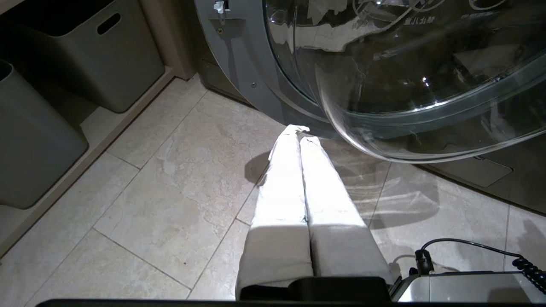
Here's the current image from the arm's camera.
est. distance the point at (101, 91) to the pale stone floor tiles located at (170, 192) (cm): 39.0
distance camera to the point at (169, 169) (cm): 87.7
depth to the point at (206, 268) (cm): 71.7
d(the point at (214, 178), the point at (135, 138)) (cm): 32.6
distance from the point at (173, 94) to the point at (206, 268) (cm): 62.7
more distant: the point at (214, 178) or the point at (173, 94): point at (173, 94)
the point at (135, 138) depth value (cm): 94.2
